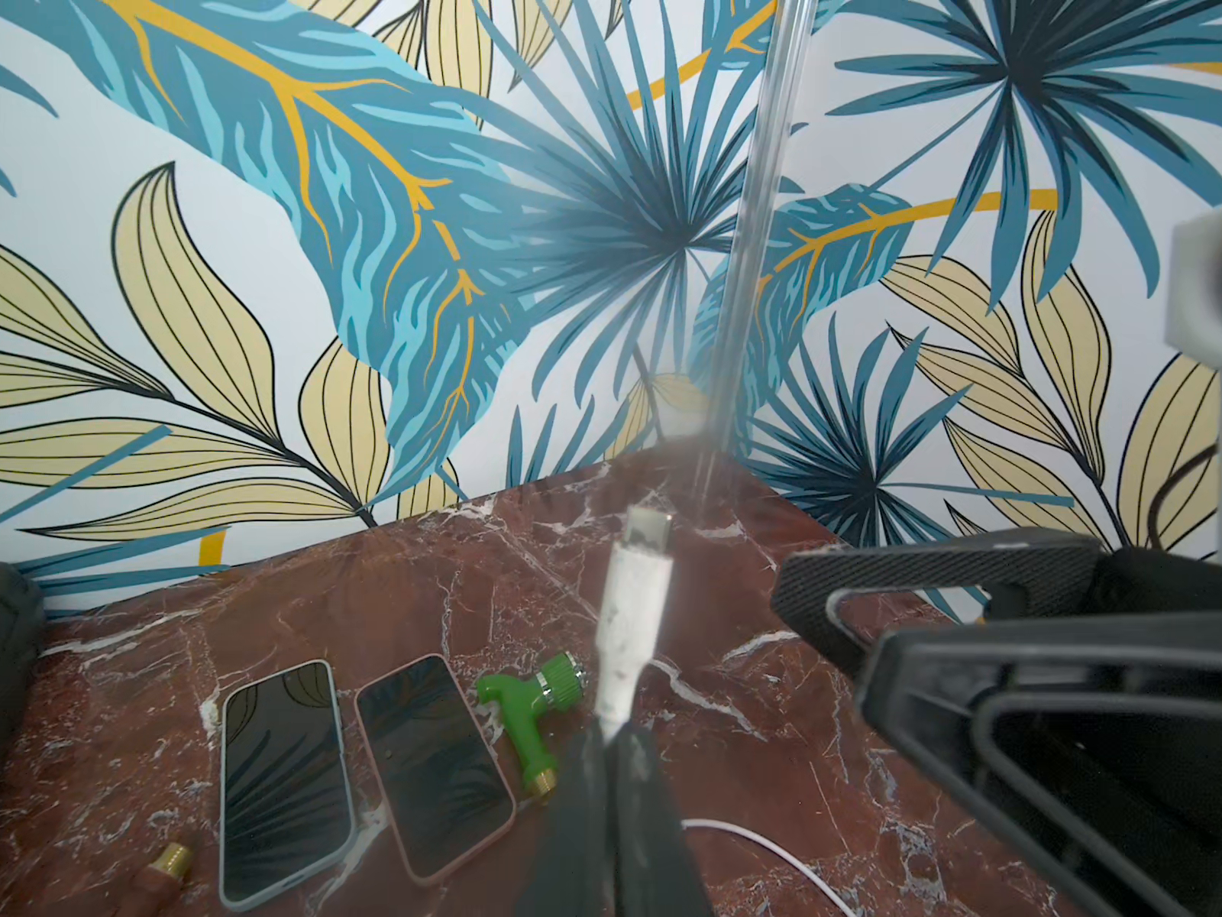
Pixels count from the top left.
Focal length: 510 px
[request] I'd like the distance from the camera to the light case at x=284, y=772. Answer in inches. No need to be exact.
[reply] 14
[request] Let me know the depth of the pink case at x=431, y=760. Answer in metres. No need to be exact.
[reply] 0.37
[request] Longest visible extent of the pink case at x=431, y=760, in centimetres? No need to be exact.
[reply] 14
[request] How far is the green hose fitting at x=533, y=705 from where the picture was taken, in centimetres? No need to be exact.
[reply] 40
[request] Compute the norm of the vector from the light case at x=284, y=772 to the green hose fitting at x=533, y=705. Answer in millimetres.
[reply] 175
